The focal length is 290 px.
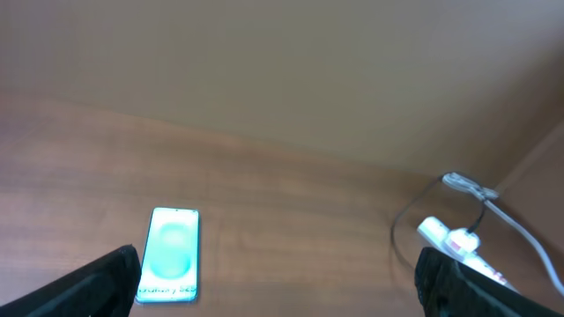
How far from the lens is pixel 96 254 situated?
1.122ft

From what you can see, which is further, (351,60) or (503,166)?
(503,166)

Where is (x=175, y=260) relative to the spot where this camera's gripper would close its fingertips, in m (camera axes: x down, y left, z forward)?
(0.095, 0.135, 0.268)

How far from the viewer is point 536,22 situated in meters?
0.647

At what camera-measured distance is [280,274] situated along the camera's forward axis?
407mm

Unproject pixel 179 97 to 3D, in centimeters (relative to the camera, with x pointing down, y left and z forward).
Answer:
(-13.4, 22.4, 61.8)

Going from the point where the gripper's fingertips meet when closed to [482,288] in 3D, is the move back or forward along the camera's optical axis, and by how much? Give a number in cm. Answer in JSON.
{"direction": "back", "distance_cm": 2.9}

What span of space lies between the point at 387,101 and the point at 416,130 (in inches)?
5.58

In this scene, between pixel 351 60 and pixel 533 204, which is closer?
pixel 351 60

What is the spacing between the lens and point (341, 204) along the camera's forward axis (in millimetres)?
596

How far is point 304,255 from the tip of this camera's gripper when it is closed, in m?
0.376

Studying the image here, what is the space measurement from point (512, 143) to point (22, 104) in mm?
1234

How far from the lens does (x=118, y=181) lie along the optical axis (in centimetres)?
44.6

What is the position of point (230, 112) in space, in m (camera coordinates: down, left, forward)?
(-0.108, 0.120, 0.658)

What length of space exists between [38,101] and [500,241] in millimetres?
1062

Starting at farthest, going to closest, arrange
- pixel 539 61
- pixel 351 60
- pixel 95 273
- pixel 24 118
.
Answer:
pixel 539 61
pixel 351 60
pixel 24 118
pixel 95 273

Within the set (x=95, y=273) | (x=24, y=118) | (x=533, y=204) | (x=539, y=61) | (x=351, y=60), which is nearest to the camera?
(x=95, y=273)

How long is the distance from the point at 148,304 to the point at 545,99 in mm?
1051

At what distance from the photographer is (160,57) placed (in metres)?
0.564

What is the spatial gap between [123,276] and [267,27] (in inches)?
22.21

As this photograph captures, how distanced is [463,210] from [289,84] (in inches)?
22.35

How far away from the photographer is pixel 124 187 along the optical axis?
44.0 cm

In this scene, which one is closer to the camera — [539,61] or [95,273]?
[95,273]

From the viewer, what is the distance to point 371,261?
487 millimetres

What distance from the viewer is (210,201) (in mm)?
478

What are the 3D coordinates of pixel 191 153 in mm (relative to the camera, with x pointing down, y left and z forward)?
(-11, 181, 568)

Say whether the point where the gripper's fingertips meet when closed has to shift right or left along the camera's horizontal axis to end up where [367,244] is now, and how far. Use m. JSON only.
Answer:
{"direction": "right", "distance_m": 0.155}
